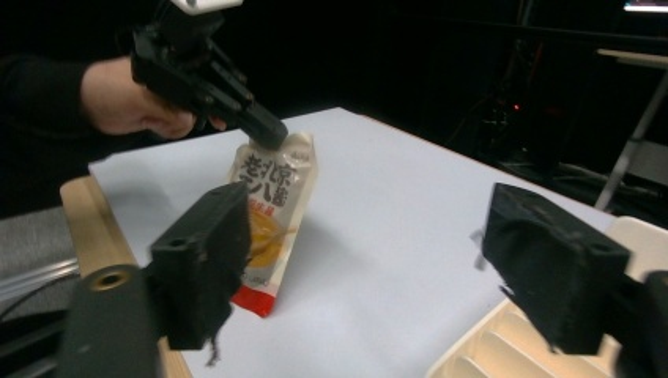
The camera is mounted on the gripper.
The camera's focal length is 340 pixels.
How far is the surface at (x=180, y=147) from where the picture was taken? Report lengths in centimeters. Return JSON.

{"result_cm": 57.4}

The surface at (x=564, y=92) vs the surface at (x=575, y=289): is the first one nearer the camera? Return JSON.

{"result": false}

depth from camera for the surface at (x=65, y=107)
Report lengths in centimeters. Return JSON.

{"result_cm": 29.0}

